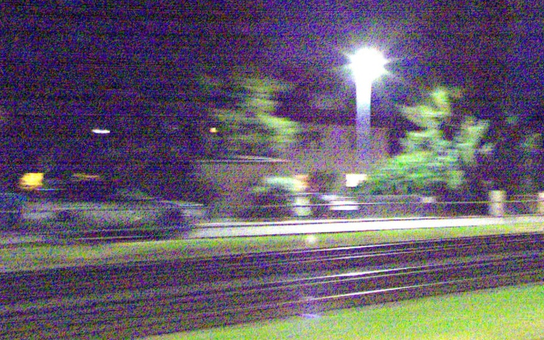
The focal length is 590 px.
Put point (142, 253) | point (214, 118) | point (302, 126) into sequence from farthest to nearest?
point (302, 126) → point (214, 118) → point (142, 253)

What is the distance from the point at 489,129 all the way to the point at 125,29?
1649cm

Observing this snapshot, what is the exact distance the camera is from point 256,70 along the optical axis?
21411 mm

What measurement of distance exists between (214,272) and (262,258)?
1047 millimetres

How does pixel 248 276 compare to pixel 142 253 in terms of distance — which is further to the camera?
pixel 142 253

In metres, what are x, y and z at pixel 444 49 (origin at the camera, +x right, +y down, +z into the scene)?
(7.93, -5.34, 26.56)

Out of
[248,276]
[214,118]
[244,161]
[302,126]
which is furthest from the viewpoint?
[302,126]

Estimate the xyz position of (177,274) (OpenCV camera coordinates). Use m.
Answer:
(-1.63, 1.77, 10.63)

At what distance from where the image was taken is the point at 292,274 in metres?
9.45

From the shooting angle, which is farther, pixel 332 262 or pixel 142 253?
pixel 142 253

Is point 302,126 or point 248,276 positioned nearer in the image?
point 248,276

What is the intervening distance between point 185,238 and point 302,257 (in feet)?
11.7

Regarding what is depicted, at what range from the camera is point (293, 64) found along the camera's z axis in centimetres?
4416

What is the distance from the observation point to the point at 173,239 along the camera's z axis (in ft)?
45.7

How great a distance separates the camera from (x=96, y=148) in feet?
77.4

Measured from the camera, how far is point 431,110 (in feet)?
84.4

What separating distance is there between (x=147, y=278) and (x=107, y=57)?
1069cm

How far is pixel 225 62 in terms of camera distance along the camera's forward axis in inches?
804

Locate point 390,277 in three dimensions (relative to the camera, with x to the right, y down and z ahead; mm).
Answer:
(1982, 1709, 9684)

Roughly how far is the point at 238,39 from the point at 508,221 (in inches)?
470

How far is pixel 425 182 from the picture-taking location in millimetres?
25939

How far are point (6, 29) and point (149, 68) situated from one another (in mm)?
6355

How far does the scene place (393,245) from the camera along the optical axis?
42.1ft
